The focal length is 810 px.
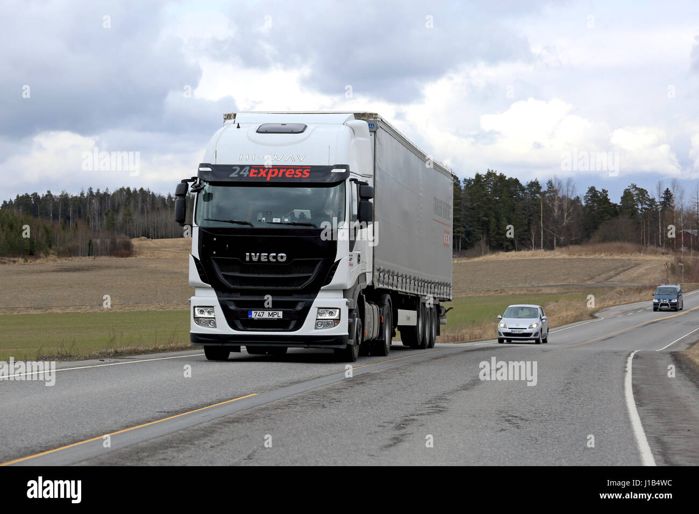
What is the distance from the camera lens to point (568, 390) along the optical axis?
1262 cm

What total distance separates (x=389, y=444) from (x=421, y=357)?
1162 centimetres

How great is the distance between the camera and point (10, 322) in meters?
50.7

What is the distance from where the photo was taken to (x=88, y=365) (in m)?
15.0

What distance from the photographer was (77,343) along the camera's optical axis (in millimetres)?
30484

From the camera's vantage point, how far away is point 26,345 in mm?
29844

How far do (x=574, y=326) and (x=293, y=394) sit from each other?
139ft

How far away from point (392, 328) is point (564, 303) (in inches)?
2020

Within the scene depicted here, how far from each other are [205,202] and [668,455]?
34.2 ft

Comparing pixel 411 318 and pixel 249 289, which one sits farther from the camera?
pixel 411 318

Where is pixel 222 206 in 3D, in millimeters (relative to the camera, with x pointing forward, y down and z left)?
(15500, -969, 2416)

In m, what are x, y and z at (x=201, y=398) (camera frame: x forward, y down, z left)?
(10.47, 1.83, 1.90)

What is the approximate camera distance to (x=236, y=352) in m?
20.8

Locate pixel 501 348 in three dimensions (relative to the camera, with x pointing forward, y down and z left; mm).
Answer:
(24469, 2761, -4591)

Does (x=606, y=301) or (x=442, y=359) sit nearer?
(x=442, y=359)

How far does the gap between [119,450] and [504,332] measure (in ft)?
89.3

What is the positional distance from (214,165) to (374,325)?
202 inches

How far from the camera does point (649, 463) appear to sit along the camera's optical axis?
22.2 feet

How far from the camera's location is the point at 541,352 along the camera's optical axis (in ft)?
75.5

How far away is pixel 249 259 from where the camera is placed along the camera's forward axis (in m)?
15.3

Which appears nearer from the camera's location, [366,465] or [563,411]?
[366,465]
